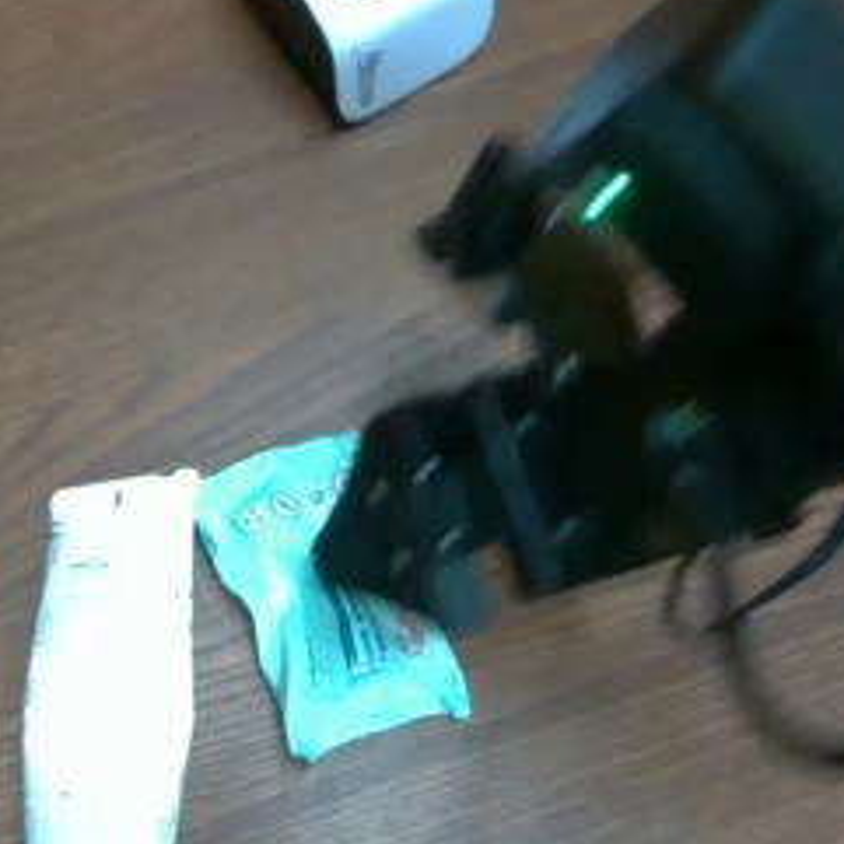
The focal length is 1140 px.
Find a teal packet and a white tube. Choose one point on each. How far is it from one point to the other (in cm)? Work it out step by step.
Teal packet: at (358, 660), depth ≈ 45.5 cm
White tube: at (110, 663), depth ≈ 44.7 cm
Difference in the image plane ≈ 9.8 cm
Depth difference = 45.5 - 44.7 = 0.8 cm
Total distance = sqrt(difference in the image plane^2 + depth difference^2) = sqrt(9.8^2 + 0.8^2) = 9.8 cm
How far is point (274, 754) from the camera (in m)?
0.469
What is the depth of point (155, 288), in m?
0.529
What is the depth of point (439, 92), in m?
0.557
